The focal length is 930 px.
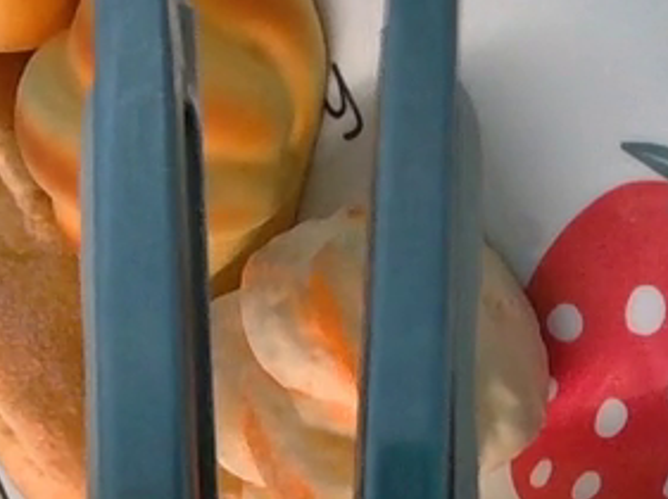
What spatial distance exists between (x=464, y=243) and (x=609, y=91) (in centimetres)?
9.8

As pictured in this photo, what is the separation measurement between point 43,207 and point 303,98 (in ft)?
0.262

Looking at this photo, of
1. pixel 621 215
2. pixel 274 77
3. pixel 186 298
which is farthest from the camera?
pixel 274 77

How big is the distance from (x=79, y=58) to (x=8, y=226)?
0.214 ft

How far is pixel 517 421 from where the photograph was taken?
17.0 cm

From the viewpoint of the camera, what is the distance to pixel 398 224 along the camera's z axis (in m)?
0.075

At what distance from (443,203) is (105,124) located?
0.027 metres

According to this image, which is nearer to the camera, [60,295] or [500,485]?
[500,485]

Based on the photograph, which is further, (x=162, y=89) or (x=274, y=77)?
(x=274, y=77)

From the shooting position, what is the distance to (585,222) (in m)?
0.174

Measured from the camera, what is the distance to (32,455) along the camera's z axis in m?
0.243

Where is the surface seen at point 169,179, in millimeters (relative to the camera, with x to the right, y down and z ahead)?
(-13, -5, 71)

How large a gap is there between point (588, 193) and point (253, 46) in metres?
0.071

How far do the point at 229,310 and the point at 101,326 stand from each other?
4.88 inches

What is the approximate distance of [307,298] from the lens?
16.7cm

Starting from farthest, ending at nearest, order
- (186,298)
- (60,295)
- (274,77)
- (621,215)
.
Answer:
(60,295), (274,77), (621,215), (186,298)

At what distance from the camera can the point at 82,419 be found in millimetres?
232

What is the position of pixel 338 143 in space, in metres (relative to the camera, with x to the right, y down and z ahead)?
(0.001, -0.023, 0.208)

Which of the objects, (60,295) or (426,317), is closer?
(426,317)

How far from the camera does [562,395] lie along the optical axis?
18.6 cm

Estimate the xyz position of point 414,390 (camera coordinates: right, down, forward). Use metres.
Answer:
(0.006, 0.011, 0.073)

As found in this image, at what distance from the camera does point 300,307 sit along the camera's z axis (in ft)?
0.551

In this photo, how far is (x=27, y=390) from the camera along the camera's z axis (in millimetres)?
233
